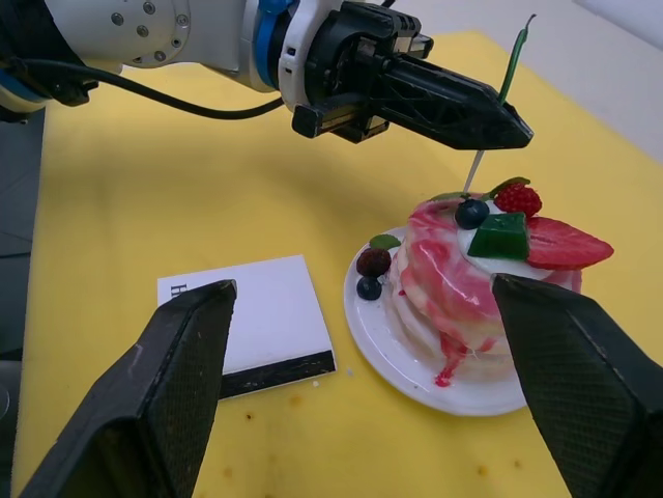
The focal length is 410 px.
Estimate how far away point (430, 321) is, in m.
0.187
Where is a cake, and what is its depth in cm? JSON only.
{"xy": [479, 274], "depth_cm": 16.7}
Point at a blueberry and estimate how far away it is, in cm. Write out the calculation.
Position in the image: (471, 215)
Opposite edges: (458, 226), (483, 201)
Apparent span = √((483 - 458)² + (226 - 201)²) = 35 px
Real span ≈ 1.4 cm
Depth = focal length × real span / apparent span = 410 × 1.4 / 35 = 16.4 cm
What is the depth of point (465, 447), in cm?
18.8
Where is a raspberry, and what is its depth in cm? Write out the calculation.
Position in the image: (518, 200)
Opposite edges: (504, 187), (533, 215)
Apparent span = √((533 - 504)² + (215 - 187)²) = 40 px
Real span ≈ 1.7 cm
Depth = focal length × real span / apparent span = 410 × 1.7 / 40 = 17.4 cm
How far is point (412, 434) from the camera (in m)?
0.190
